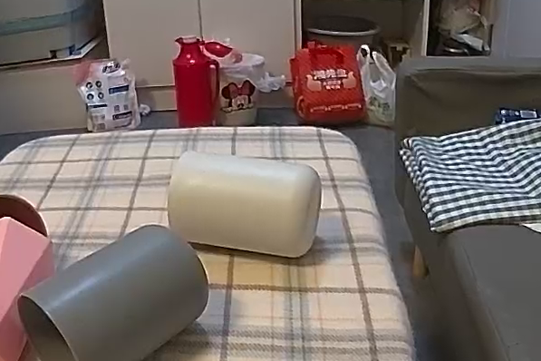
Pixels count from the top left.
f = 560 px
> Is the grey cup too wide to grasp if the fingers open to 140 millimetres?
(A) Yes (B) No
(B) No
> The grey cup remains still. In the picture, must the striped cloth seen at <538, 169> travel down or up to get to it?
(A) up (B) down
(B) down
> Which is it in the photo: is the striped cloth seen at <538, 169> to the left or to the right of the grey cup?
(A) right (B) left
(A) right
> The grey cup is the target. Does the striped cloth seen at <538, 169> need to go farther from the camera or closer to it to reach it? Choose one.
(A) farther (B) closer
(B) closer
